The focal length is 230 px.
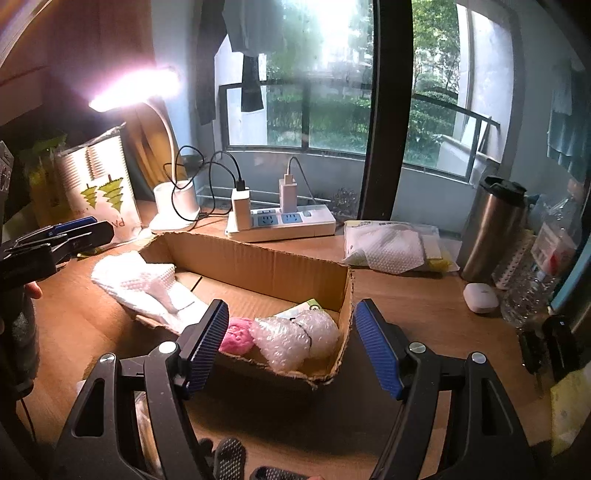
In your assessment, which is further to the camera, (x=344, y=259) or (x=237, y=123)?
(x=237, y=123)

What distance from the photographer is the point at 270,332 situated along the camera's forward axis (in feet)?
0.55

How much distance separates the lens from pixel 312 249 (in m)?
0.37

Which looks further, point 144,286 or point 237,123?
point 237,123

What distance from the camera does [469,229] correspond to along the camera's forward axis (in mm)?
281

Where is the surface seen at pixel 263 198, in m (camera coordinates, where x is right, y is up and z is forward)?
(-0.069, 0.106, 0.549)

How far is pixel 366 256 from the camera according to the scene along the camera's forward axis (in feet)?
1.04

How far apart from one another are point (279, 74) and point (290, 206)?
0.30 meters

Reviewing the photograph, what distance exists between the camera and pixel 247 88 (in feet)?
1.40

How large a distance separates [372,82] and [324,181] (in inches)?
10.32

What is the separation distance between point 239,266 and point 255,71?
42.6cm

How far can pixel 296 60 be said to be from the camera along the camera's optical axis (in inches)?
14.56

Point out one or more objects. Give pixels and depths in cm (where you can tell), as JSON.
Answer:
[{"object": "steel flask", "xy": [493, 229]}, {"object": "printed packet", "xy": [303, 308]}, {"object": "shallow cardboard box", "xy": [258, 266], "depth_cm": 26.7}, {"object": "small white case", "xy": [480, 297], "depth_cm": 23.4}, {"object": "power strip", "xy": [284, 223], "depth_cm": 38.3}, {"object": "wooden tabletop", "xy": [424, 306], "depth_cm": 26.0}]

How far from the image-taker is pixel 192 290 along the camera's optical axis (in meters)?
0.28

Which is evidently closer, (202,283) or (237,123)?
(202,283)

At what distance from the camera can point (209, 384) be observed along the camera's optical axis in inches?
7.25

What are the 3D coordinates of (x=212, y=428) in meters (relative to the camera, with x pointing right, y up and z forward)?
(-0.072, -0.171, 0.146)

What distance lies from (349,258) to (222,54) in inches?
20.49
